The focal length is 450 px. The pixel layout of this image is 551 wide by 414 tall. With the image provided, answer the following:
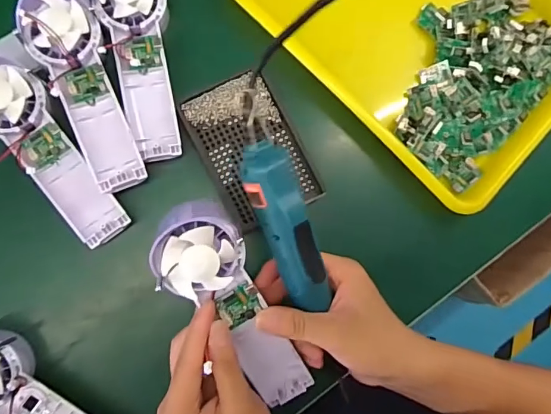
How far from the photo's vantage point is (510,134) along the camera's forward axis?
0.458m

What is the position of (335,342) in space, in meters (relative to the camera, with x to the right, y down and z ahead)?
(0.044, 0.098, 0.327)

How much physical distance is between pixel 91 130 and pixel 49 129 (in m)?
0.033

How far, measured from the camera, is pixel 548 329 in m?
1.195

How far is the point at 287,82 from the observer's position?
440 mm

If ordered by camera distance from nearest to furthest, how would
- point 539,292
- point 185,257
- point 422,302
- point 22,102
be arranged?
point 185,257 → point 22,102 → point 422,302 → point 539,292

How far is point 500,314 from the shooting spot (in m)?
1.192

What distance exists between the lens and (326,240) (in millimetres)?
465

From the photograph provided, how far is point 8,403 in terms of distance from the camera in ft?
1.194

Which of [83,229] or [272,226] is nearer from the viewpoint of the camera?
[272,226]

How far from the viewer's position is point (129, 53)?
403 millimetres

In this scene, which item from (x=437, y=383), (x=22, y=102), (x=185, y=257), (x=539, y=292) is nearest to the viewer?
(x=185, y=257)

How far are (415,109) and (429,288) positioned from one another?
179 mm

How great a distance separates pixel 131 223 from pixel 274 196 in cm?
16.8

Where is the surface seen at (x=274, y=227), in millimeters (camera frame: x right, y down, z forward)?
(-1, 14, 308)

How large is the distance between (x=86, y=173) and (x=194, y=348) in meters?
0.189

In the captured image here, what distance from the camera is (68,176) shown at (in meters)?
0.394

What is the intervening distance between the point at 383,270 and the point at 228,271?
0.199 metres

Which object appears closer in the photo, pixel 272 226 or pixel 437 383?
pixel 272 226

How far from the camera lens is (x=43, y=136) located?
38.6cm

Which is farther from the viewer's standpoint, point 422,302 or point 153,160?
point 422,302

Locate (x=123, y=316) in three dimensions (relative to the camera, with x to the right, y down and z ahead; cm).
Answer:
(-13.3, 9.6, 39.8)

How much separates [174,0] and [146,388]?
36.7 centimetres
